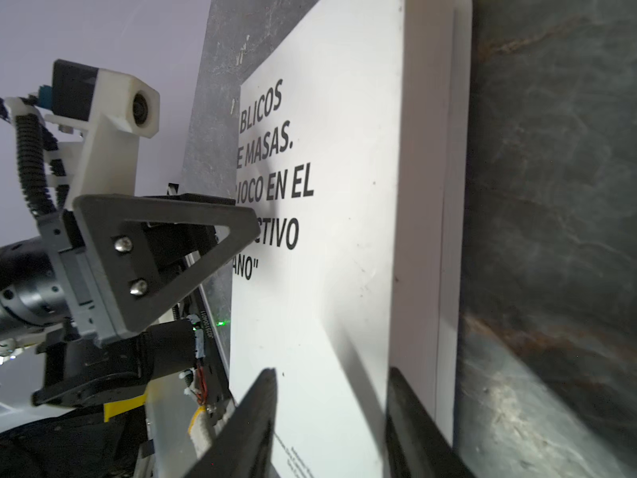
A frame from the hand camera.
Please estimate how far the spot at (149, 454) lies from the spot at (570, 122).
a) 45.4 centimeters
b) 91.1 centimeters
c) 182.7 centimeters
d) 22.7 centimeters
b) 91.1 centimeters
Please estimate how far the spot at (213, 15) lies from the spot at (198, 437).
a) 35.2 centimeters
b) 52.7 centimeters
b) 52.7 centimeters
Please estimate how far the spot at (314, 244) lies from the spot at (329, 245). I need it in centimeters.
1.1 centimeters.
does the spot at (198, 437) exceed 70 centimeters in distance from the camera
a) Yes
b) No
b) No
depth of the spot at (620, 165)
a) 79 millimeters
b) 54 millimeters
a) 79 millimeters
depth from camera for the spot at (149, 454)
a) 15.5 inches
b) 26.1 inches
b) 26.1 inches
